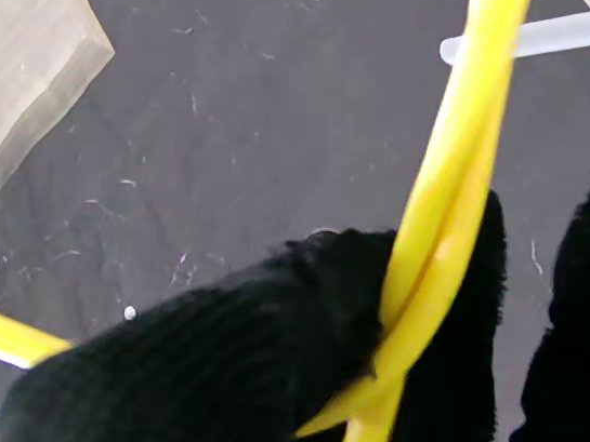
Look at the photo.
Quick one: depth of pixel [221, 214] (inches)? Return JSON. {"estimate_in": 26.7}
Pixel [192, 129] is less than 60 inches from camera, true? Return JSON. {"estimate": true}
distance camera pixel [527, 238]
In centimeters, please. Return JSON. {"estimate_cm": 48.1}
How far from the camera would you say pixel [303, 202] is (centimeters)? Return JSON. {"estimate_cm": 61.7}
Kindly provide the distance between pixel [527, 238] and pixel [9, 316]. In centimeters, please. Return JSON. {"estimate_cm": 72.5}
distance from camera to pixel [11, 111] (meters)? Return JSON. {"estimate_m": 0.900}
